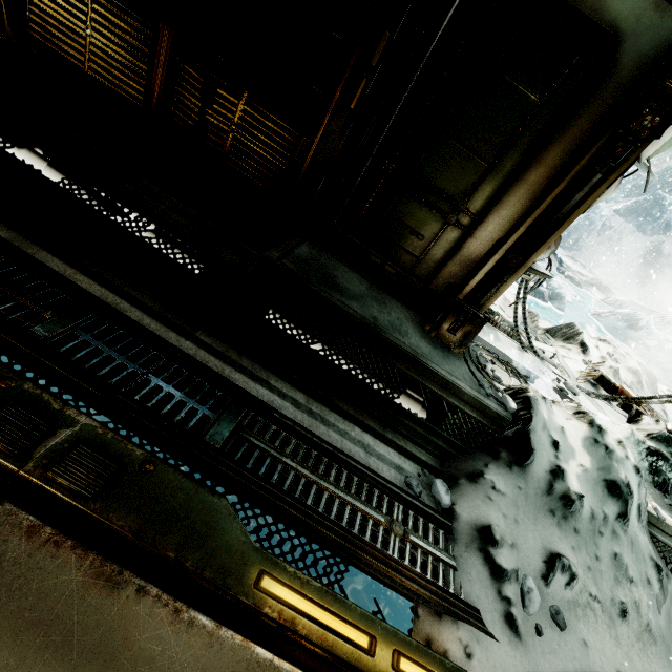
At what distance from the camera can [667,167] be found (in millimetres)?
49750

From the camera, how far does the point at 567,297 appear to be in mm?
16672

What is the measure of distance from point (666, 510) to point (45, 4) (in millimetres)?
7586

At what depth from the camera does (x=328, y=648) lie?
58.5 inches

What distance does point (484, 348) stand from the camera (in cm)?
366

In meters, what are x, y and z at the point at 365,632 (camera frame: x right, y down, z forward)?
(0.14, 1.41, 1.60)

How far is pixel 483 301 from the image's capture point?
3213mm

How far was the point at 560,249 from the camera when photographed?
35.6 metres

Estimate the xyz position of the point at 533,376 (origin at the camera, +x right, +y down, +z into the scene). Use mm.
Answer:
(2268, 463, 3850)

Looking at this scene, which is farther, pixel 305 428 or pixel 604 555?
pixel 604 555

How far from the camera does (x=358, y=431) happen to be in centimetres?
254

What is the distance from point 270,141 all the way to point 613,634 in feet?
15.4

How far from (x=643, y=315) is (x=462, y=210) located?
59.1 feet

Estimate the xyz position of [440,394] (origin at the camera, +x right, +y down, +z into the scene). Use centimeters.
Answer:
(88, 49, 283)

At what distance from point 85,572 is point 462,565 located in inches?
79.9

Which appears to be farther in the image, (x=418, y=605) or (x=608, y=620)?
(x=608, y=620)

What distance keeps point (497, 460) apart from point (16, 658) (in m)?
2.84

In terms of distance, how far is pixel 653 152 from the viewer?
3.10 metres

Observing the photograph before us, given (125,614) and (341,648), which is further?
(341,648)

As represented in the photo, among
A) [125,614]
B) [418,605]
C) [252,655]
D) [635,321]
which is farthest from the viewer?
[635,321]

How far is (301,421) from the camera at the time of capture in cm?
234

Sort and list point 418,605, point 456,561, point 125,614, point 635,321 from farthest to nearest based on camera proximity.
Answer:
1. point 635,321
2. point 456,561
3. point 418,605
4. point 125,614

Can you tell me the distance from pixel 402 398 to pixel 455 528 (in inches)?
81.2
